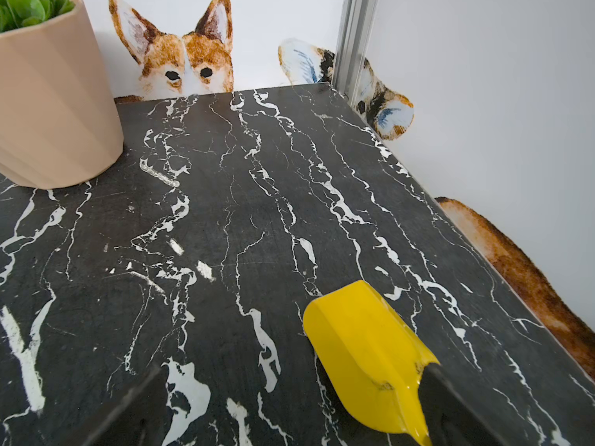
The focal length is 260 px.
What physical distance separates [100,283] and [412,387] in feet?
0.738

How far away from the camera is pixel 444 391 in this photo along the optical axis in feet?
0.256

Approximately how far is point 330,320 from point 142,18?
0.402m

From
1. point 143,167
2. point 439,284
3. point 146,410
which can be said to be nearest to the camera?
point 146,410

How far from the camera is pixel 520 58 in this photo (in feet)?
0.789

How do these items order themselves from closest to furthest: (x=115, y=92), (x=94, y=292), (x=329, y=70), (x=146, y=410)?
(x=146, y=410), (x=94, y=292), (x=115, y=92), (x=329, y=70)

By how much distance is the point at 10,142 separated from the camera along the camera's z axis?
0.198 meters

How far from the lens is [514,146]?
0.255 m

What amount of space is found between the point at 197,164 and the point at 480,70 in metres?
0.310

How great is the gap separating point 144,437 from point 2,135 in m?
0.245

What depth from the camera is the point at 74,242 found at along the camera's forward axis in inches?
8.61

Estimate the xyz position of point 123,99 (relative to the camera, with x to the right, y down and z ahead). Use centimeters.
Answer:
(-25.4, -16.8, 38.2)

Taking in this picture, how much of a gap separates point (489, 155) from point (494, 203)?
0.047 metres

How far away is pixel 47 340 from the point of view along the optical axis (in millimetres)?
171

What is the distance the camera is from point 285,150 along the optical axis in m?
0.319

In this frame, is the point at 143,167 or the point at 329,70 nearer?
the point at 143,167

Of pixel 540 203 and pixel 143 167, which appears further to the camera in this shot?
pixel 143 167

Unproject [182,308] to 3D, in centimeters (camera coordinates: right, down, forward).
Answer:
(-8.5, 5.9, 19.2)

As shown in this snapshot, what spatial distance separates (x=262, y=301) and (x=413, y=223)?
0.538ft

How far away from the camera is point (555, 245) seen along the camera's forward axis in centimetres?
23.7

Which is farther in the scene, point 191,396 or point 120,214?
point 120,214

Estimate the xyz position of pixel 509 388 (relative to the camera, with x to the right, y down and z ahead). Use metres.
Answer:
(0.142, 0.103, 0.176)

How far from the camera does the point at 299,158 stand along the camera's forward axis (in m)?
0.312
